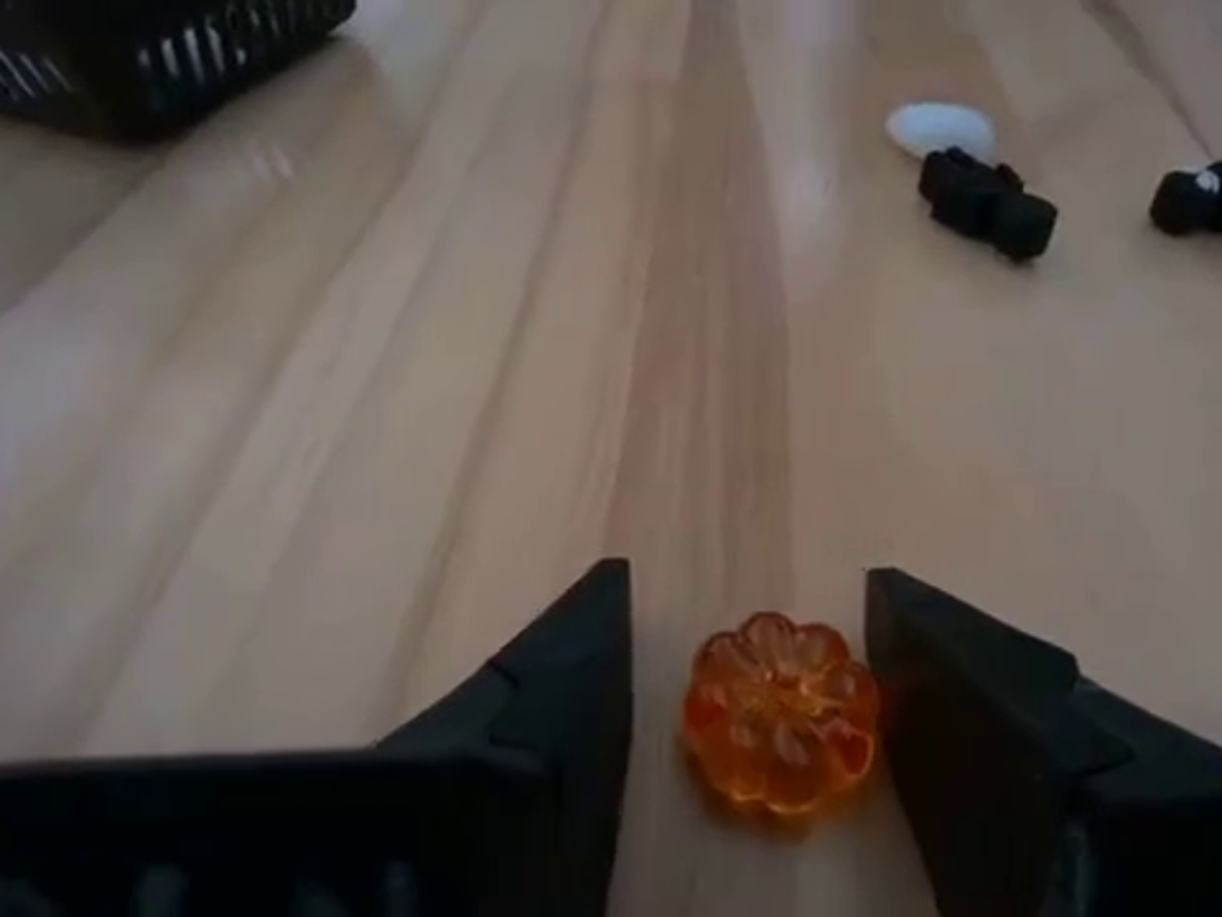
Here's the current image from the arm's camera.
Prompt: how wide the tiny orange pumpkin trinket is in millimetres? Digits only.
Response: 21

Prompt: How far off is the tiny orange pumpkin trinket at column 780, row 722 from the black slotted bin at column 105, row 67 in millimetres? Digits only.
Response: 174

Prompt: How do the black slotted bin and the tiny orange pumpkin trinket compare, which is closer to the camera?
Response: tiny orange pumpkin trinket

